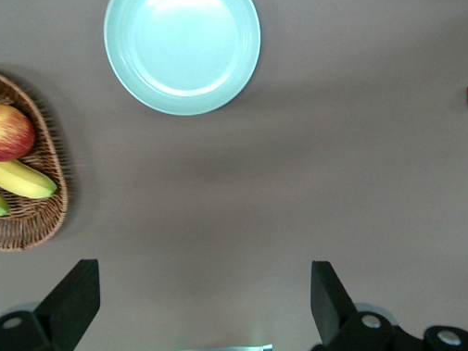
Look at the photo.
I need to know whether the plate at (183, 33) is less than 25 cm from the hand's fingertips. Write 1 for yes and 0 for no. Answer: 0
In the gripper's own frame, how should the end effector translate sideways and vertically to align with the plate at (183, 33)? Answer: left 4.9 cm and up 16.4 cm
